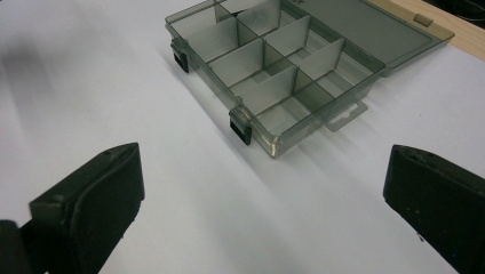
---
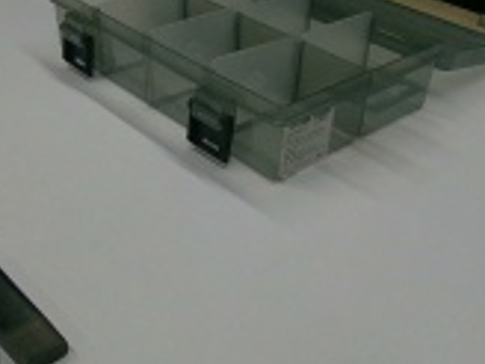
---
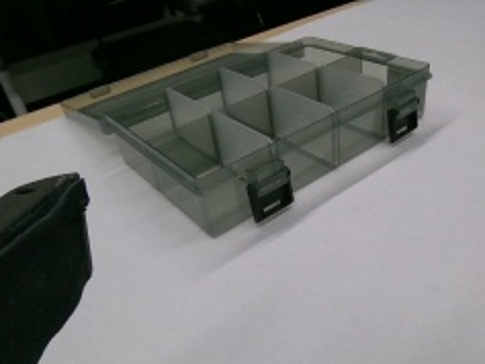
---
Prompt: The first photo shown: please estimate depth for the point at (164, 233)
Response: About 19.4 cm.

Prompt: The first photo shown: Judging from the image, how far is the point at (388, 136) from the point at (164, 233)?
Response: It's about 21.5 cm.

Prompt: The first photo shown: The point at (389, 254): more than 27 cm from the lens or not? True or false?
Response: False.

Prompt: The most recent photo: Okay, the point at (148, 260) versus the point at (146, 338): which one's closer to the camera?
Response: The point at (146, 338) is closest.

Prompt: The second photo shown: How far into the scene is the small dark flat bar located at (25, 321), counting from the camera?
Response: 21.3 cm.

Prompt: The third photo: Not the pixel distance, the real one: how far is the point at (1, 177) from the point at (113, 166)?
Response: My estimate is 8.9 cm.

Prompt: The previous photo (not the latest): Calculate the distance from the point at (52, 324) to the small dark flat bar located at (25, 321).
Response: 0.9 cm or so.

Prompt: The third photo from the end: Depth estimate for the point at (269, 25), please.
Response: It's 30.4 cm away.

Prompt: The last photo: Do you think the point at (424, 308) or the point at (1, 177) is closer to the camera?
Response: I'd say the point at (424, 308).

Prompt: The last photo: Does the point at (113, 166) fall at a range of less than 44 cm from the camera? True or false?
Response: True.

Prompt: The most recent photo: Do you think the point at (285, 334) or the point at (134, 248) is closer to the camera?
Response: The point at (285, 334) is in front.

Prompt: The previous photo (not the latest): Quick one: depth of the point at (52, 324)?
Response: The camera is 21.6 cm from the point at (52, 324).

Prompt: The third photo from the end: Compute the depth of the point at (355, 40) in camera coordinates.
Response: It's 29.5 cm away.

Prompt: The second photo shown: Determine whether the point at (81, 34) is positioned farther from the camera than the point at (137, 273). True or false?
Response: True.

